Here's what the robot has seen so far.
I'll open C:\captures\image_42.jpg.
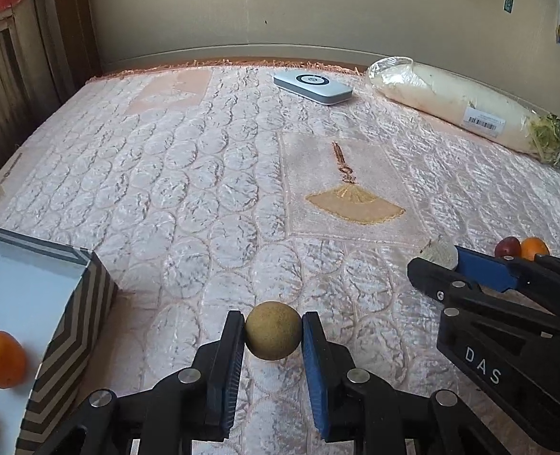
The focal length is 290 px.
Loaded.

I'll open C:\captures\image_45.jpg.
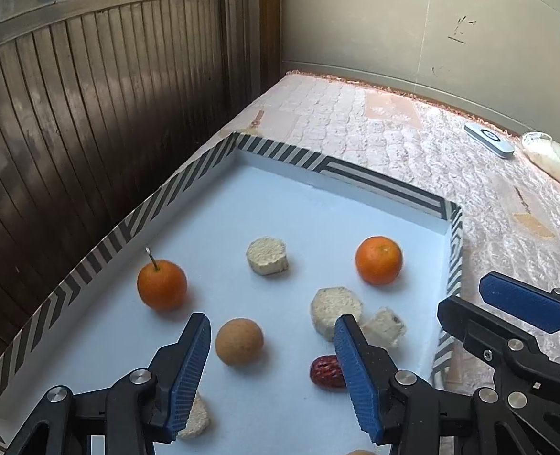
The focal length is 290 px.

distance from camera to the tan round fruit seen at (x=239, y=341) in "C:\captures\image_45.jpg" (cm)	14.5
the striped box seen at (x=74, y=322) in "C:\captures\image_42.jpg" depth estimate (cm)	11.2
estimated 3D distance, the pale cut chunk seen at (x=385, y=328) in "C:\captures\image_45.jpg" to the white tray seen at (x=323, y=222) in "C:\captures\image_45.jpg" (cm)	11.5
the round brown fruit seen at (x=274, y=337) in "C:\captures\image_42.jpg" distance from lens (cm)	10.7
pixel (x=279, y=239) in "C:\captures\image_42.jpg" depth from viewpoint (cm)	19.0
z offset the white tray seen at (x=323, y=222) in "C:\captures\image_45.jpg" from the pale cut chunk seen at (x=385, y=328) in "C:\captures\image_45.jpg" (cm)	9.7
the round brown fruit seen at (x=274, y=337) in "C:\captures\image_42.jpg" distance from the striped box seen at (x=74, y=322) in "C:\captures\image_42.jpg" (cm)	9.7
